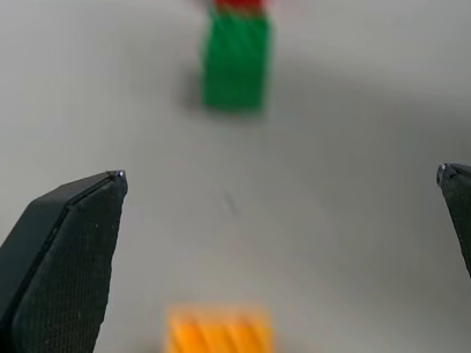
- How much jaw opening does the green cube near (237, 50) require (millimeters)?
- 27 mm
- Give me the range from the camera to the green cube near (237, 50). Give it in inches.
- 7.9 in
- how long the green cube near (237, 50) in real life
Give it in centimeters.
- 4.5 cm
